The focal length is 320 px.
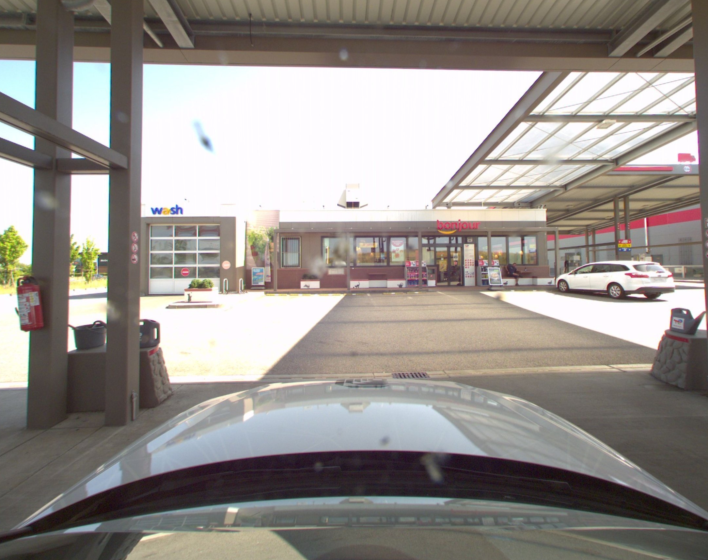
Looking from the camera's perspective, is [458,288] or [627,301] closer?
[627,301]

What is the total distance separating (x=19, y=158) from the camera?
2.73 meters

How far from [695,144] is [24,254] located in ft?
134

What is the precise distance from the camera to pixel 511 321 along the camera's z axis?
8077 millimetres

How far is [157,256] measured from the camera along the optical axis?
698 inches

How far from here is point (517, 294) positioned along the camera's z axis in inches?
549

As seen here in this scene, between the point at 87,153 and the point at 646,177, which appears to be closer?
the point at 87,153

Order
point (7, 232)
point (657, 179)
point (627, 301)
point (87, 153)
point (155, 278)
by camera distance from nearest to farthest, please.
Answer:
point (87, 153) < point (627, 301) < point (155, 278) < point (657, 179) < point (7, 232)

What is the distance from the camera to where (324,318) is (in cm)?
892

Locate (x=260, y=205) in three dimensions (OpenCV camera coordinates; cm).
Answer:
(-512, -410, 1728)

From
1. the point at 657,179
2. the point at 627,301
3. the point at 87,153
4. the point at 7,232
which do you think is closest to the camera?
the point at 87,153

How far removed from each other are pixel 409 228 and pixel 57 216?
14353mm

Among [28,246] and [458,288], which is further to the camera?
[28,246]

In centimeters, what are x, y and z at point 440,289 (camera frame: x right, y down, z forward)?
(444, 48, 1615)

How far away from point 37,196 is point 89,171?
1.65ft

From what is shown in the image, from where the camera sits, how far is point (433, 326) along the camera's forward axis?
7660mm

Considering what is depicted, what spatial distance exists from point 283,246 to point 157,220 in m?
6.16

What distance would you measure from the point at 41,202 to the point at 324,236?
14.7 metres

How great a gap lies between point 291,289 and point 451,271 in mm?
10953

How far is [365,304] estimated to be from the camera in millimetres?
11949

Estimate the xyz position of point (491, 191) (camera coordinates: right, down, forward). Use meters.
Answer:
(7.92, -5.00, 17.84)

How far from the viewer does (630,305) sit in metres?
10.4

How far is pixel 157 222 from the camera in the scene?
15.5m
